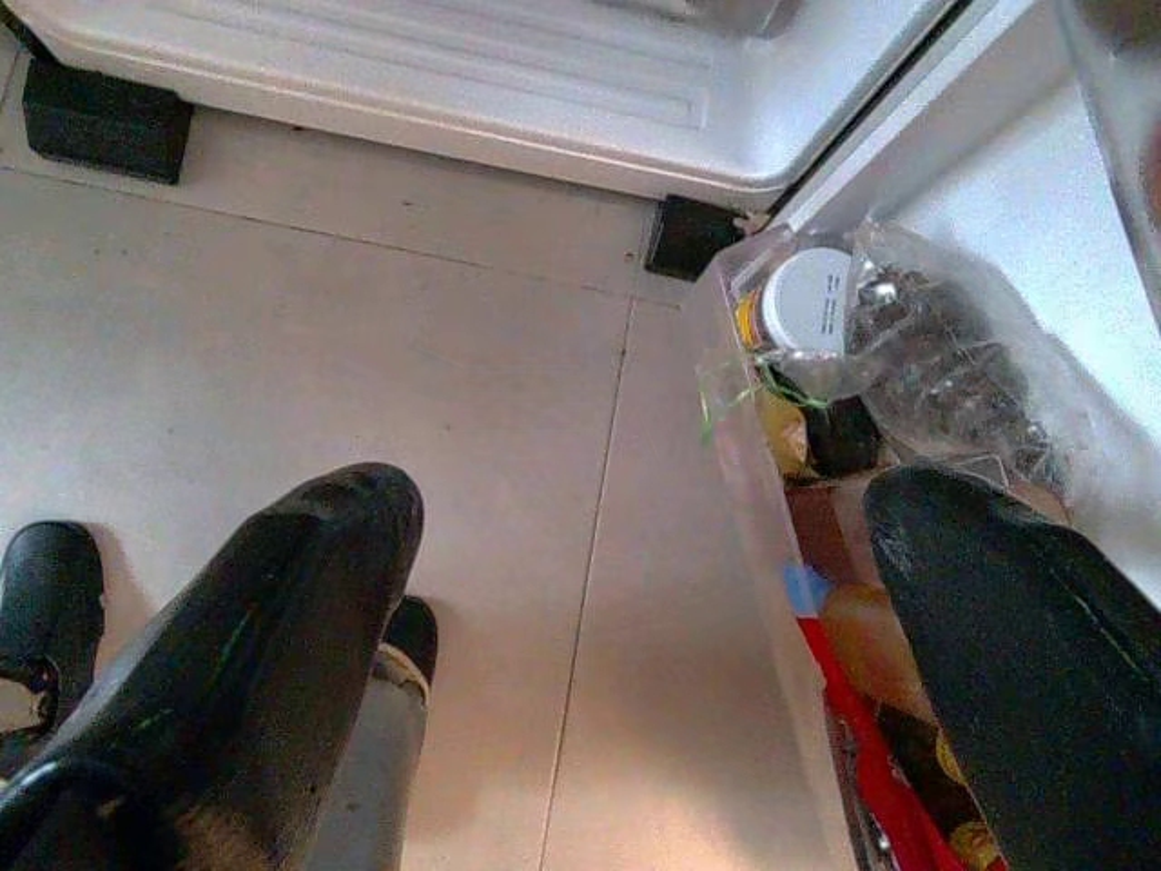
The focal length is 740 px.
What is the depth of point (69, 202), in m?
0.62
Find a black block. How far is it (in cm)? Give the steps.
Position in the image: (102, 122)
Opposite edges: (94, 165), (114, 79)
Span in the image = sqrt((114 - 94)^2 + (165 - 79)^2) = 88 px
Actual span ≈ 7.2 cm
Depth = focal length * actual span / span in the image = 740 * 7.2 / 88 = 60.5 cm
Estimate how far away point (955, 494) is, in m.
0.09
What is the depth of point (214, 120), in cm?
63.6
